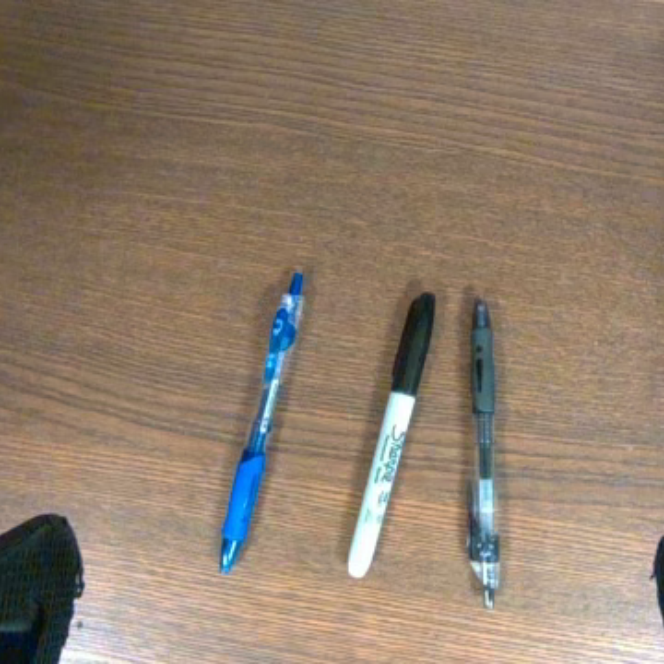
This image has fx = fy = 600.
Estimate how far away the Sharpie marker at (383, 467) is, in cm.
27.7
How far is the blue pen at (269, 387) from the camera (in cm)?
28.1
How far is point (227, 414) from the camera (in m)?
0.291
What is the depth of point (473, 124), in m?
0.314
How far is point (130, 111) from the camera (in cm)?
31.5
